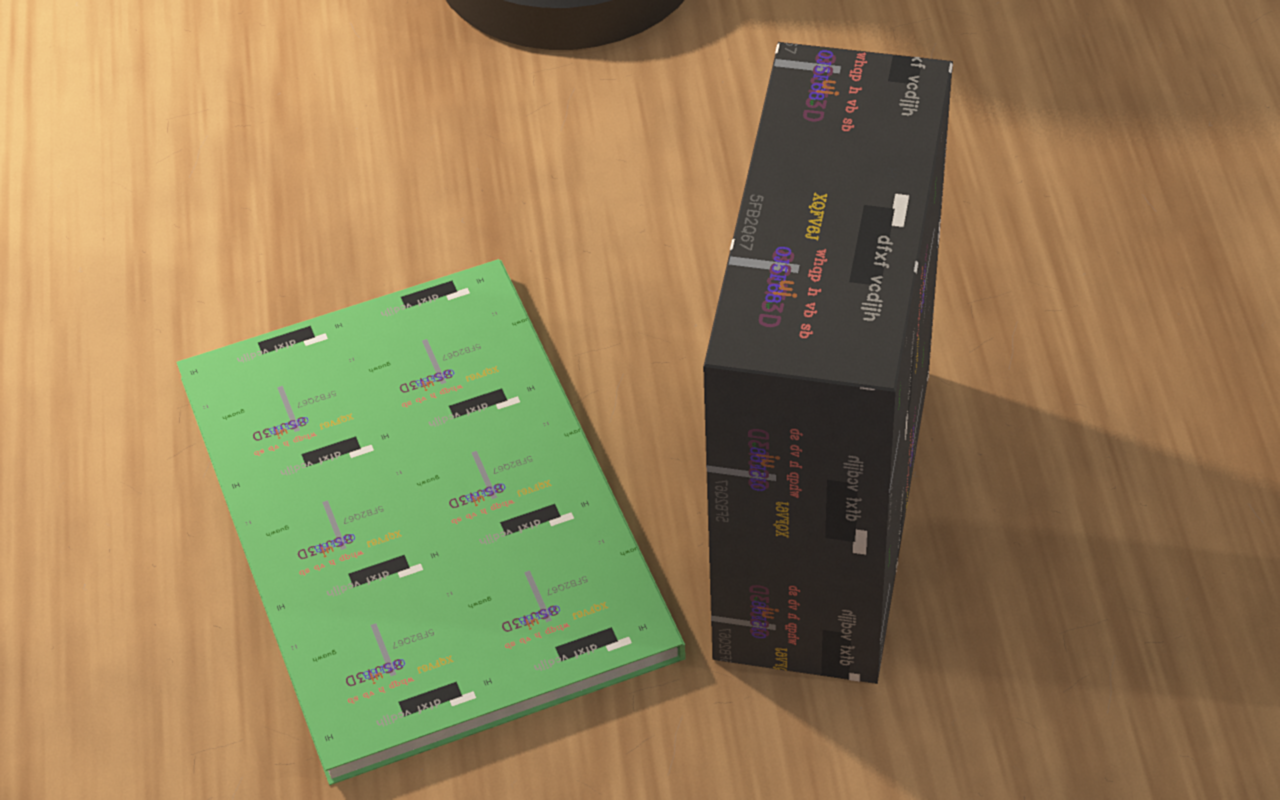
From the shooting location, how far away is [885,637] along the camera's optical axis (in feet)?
3.437

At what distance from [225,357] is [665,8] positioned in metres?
0.278

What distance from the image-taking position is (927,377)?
3.662 feet

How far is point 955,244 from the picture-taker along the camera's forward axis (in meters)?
1.170

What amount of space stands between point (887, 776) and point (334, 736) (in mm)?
210

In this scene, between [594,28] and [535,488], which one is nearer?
[535,488]

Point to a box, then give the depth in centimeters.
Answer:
(823, 359), 89.6 centimeters

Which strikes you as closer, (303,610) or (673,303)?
(303,610)

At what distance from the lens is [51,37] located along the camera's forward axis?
127.0 centimetres

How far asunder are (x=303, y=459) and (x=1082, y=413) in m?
0.323

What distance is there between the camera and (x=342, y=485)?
108.8 centimetres

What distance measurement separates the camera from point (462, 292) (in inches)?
45.20

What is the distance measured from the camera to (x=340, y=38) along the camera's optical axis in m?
1.263

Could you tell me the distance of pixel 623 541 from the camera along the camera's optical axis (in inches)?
41.95

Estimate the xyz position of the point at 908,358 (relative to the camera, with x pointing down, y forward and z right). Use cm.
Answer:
(-1.5, 94.2, 9.5)

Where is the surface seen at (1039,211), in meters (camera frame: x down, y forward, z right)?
(-0.083, 1.180, 0.176)

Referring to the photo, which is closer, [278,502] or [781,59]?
[781,59]
